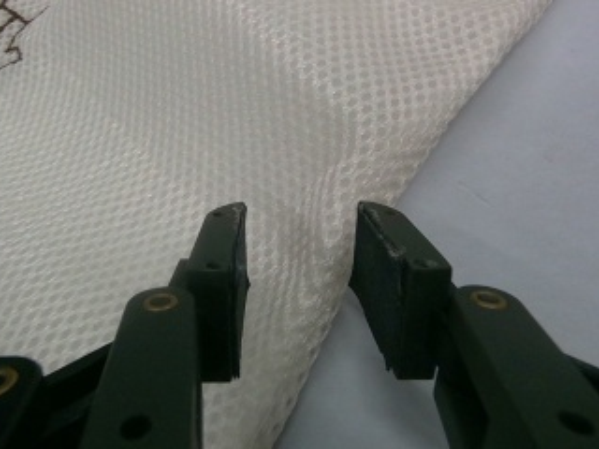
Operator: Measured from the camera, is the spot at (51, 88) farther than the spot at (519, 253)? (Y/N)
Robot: Y.
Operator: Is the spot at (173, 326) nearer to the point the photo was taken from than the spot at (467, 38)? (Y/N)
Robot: Y.
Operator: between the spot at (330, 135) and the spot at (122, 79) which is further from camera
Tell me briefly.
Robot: The spot at (122, 79) is farther.
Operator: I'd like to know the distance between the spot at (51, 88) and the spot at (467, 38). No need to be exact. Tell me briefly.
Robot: It comes to 6 in.
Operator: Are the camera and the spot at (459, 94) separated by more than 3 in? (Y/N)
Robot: Y.
